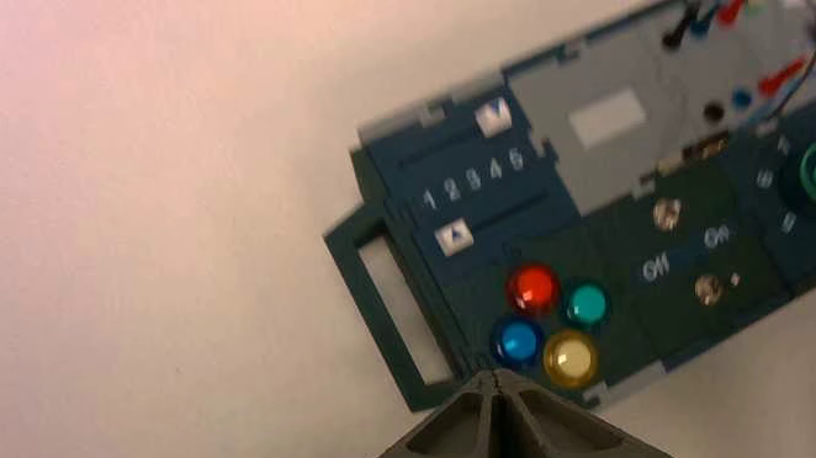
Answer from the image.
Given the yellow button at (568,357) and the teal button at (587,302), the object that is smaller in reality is the teal button.
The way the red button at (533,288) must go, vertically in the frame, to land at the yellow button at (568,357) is down.
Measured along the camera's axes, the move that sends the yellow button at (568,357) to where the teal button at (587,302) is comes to 0.5 inches right, 1.3 inches up and 0.2 inches forward.
